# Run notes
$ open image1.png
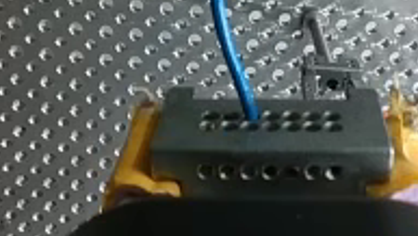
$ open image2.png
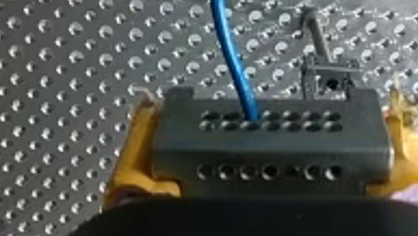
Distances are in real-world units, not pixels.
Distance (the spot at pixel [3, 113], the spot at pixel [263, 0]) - 20.3 cm
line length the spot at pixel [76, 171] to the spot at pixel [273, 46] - 17.6 cm
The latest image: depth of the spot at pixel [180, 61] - 45.2 cm
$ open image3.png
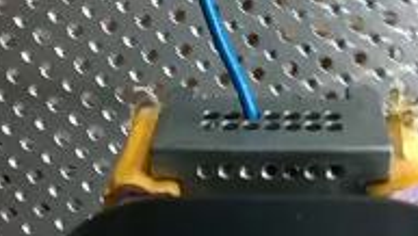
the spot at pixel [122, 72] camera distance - 38.4 cm
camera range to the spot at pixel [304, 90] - 37.4 cm
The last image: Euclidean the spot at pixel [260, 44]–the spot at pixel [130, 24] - 7.6 cm
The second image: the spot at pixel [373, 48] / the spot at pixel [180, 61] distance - 13.4 cm
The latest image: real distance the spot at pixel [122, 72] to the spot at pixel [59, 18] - 4.9 cm
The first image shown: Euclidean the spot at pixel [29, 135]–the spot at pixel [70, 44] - 7.9 cm
